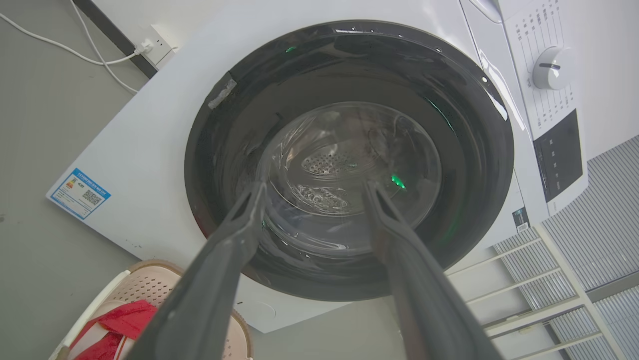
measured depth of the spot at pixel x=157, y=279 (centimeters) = 45.4
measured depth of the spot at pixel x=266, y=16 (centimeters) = 28.5
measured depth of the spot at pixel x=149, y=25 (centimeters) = 81.5
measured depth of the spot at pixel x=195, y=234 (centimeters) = 47.6
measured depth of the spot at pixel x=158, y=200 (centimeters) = 43.0
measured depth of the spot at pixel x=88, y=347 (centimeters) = 37.6
